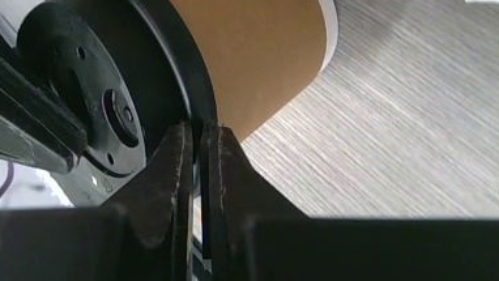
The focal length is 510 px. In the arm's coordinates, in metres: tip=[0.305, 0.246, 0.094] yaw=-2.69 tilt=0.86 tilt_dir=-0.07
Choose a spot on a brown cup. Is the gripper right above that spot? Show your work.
Brown cup: pixel (257, 13)
Spot straight below the gripper: (260, 107)
Error right in the picture ≈ -0.015 m
Error up in the picture ≈ 0.024 m
Picture right, in the arm's axes = (cos(yaw), sin(yaw)) = (cos(-2.69), sin(-2.69)) = (-0.900, -0.436)
Picture up, in the arm's axes = (-sin(yaw), cos(yaw)) = (0.436, -0.900)
Move = error right × picture right + error up × picture up = -0.015 × (-0.900, -0.436) + 0.024 × (0.436, -0.900) = (0.024, -0.015) m
New position = tip + move = (0.305, 0.246) + (0.024, -0.015) = (0.329, 0.231) m
Distance to move = √(0.024² + (-0.015)²) = 0.028 m
Lined up (within 0.02 m)? 0.028 ≥ 0.02, so no
